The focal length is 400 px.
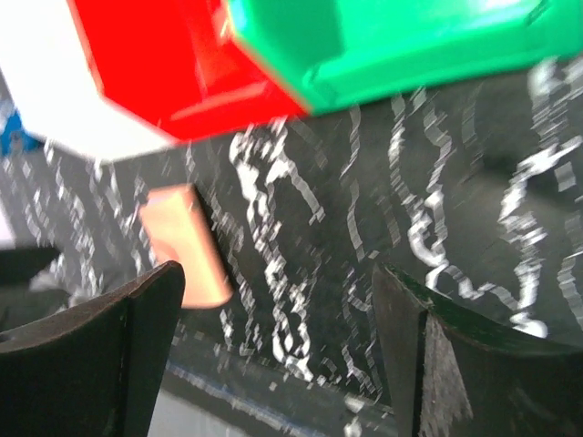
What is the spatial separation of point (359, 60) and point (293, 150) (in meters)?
0.102

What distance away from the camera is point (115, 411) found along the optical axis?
9.1 cm

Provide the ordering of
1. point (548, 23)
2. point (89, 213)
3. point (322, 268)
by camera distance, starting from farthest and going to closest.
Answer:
point (89, 213), point (322, 268), point (548, 23)

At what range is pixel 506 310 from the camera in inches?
8.71

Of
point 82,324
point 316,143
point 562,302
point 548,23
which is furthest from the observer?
point 316,143

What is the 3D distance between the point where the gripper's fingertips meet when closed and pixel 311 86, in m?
0.092

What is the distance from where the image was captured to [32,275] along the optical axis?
0.324m

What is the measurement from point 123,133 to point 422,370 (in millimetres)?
284

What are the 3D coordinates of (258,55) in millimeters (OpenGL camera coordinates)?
(-15, 71, -173)

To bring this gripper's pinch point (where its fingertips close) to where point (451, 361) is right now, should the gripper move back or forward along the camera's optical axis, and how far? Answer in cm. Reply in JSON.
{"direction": "back", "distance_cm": 7.5}

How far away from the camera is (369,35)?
0.208 meters

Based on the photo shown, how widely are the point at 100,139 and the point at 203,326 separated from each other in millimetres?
214

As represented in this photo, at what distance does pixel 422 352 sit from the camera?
0.091 m

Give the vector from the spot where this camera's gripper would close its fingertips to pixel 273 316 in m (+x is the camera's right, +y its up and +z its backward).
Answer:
(-0.009, -0.066, -0.196)

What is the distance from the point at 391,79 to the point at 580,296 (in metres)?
0.145

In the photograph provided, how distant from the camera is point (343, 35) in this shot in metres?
0.215

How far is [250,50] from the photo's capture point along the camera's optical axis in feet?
0.566

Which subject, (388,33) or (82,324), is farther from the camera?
(388,33)

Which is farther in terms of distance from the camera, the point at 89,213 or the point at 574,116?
the point at 89,213

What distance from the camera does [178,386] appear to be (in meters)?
0.513

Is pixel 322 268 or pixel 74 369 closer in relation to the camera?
pixel 74 369

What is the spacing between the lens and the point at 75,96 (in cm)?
31.1

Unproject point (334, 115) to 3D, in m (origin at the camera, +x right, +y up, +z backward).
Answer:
(0.026, 0.063, -0.241)

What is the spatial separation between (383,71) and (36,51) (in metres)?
0.280

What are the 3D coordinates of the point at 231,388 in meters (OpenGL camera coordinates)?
(-0.066, -0.189, -0.437)

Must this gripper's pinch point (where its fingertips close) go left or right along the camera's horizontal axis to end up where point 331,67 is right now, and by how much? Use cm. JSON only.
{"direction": "right", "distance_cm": 2.4}

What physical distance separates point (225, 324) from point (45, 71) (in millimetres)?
269
